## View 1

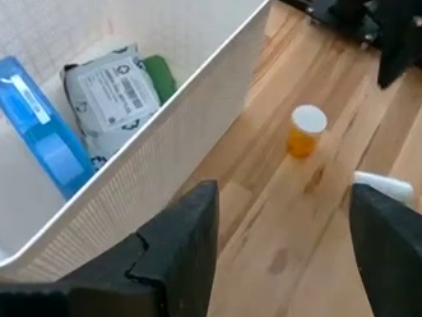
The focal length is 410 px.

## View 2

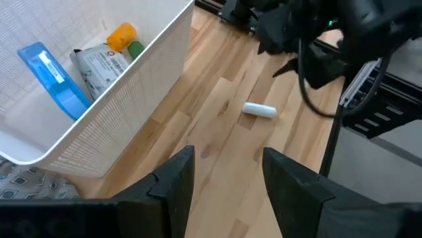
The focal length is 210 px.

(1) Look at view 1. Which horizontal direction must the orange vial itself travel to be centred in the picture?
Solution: left
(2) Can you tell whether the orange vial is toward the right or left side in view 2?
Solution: left
